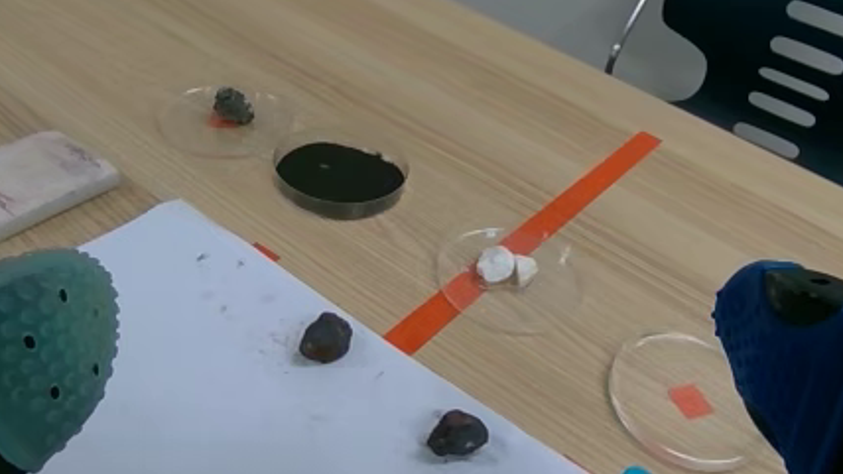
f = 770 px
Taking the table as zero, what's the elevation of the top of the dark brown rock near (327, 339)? Its top is 0.7 inches up.
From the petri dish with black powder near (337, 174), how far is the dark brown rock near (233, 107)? About 3.6 inches, straight-line.
